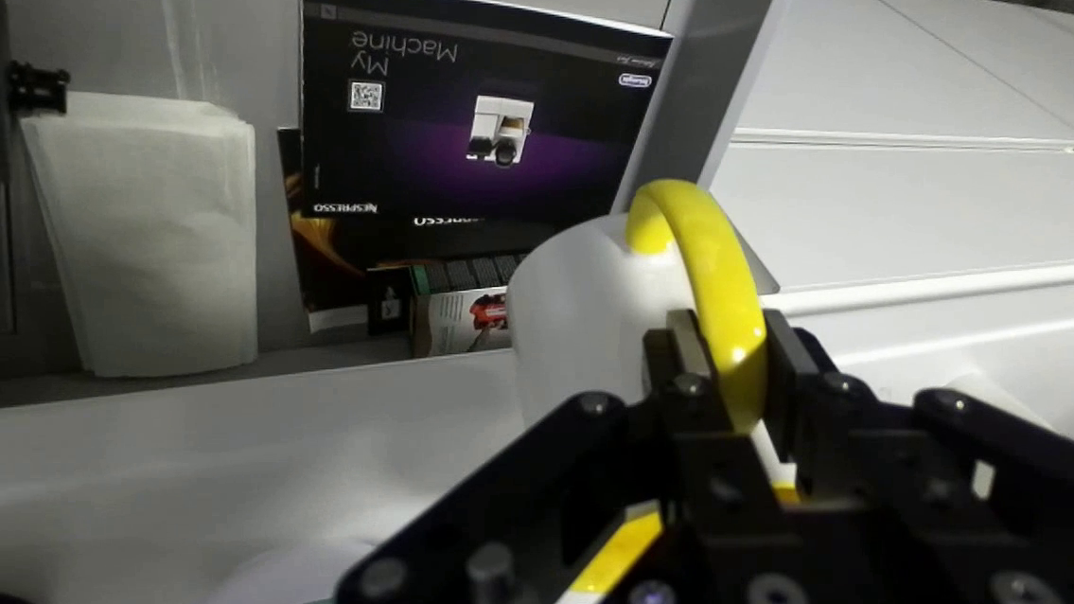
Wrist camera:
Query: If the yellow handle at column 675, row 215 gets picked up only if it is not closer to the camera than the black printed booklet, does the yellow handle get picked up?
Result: No.
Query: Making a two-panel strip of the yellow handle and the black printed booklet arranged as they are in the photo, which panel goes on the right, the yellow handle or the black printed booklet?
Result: The yellow handle.
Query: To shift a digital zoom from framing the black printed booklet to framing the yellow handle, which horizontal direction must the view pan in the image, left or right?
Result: Right.
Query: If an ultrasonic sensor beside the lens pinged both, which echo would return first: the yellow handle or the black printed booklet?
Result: The yellow handle.
